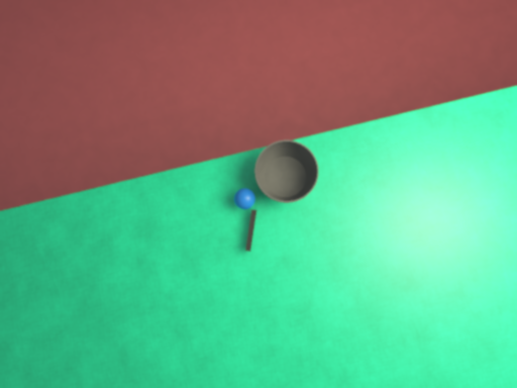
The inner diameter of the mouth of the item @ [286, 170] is 111 mm.
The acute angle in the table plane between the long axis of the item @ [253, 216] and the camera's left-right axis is 82°.
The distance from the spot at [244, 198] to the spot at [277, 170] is 94 mm.
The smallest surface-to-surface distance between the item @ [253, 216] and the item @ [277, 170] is 35 mm.
